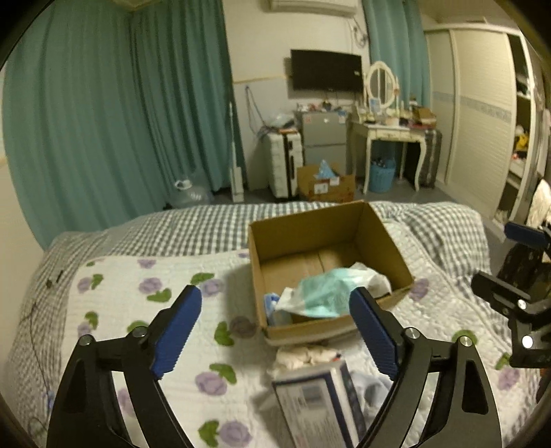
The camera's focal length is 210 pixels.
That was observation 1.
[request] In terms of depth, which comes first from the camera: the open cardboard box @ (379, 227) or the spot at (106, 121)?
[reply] The open cardboard box @ (379, 227).
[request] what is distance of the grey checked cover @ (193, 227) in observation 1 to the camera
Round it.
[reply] 51 centimeters.
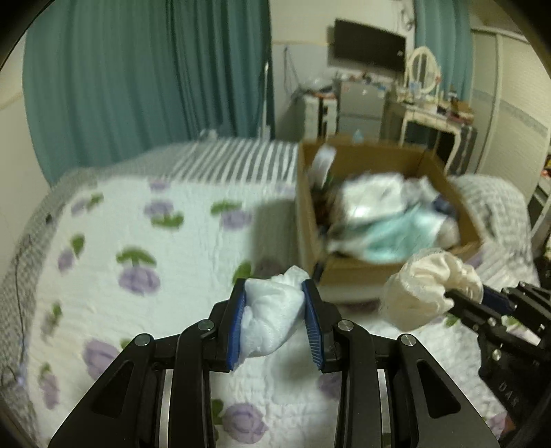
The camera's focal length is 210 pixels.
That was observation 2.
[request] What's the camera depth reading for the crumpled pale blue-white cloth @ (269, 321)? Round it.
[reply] 10 centimeters.
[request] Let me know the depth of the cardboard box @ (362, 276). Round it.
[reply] 17 centimeters.
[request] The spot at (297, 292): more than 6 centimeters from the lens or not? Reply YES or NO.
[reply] YES.
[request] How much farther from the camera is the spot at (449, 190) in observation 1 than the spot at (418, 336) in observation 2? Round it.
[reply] 156 centimeters.
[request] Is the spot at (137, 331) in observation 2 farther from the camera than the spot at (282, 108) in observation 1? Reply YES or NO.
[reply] NO.
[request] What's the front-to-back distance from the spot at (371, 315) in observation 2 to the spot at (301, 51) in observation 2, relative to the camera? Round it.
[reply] 115 centimeters.
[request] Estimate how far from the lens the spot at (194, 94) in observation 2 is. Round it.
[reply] 166 centimeters.
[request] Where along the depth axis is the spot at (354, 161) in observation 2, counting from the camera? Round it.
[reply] 28 centimeters.
